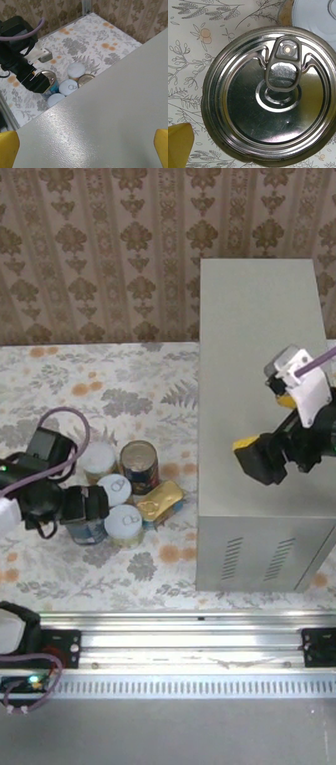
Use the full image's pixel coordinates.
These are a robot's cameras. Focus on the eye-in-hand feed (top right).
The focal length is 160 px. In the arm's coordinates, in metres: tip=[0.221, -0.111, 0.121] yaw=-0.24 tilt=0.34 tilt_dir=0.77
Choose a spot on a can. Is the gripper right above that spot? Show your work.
Can: pixel (276, 96)
Spot straight below the gripper: (270, 129)
Gap right in the picture ≈ 0.003 m
Gap up in the picture ≈ 0.020 m
Picture right, in the arm's axes = (cos(yaw), sin(yaw)) = (cos(-0.24), sin(-0.24)) = (0.971, -0.238)
Picture up, in the arm's axes = (-sin(yaw), cos(yaw)) = (0.238, 0.971)
Move = gap right × picture right + gap up × picture up = 0.003 × (0.971, -0.238) + 0.020 × (0.238, 0.971) = (0.008, 0.019) m
Goal = tip + move = (0.221, -0.111) + (0.008, 0.019) = (0.229, -0.092) m
Length of the move = √(0.008² + 0.019²) = 0.021 m
Lined up (within 0.02 m)? 0.021 ≥ 0.02, so no
